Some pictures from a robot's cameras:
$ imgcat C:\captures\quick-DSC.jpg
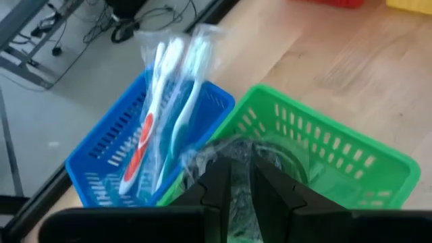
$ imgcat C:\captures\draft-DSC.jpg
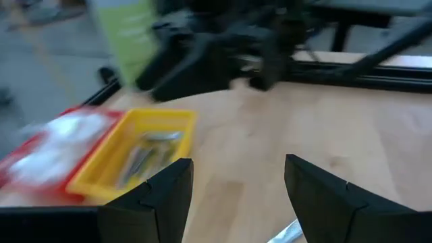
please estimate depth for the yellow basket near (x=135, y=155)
roughly 341 mm
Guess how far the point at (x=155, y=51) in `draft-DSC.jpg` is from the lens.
roughly 457 mm
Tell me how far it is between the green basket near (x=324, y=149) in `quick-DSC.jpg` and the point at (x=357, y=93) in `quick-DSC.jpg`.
roughly 76 mm
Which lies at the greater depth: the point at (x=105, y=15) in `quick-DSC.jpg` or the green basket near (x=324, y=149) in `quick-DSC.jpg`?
the point at (x=105, y=15) in `quick-DSC.jpg`
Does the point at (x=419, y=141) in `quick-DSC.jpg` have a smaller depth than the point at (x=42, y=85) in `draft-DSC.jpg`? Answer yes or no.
yes
